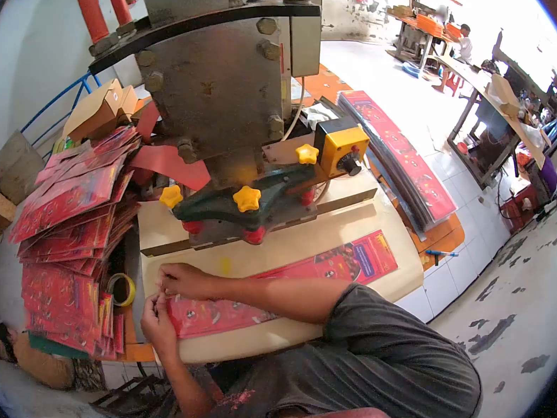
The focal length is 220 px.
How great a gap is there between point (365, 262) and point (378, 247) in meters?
0.050

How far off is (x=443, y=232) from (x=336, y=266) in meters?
0.356

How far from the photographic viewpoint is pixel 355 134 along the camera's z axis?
32.5cm

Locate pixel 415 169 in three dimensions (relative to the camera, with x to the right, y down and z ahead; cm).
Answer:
(39.9, -11.0, 53.1)

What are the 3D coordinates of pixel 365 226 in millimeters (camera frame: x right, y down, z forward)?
(216, 45, 511)

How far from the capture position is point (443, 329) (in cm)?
83.9

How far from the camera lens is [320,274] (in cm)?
46.3

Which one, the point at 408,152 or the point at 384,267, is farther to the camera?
the point at 408,152

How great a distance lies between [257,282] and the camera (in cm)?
40.0

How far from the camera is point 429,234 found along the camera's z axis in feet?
1.631

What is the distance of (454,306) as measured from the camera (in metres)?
1.047

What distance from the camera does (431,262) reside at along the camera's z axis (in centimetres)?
46.7

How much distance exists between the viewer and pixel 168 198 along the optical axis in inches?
11.59

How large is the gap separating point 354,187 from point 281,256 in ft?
0.879

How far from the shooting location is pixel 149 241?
0.497 meters

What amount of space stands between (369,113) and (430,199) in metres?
0.359

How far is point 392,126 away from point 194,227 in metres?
0.665

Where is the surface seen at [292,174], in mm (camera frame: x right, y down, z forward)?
(23, -57, 359)

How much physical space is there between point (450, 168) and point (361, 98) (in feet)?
6.243
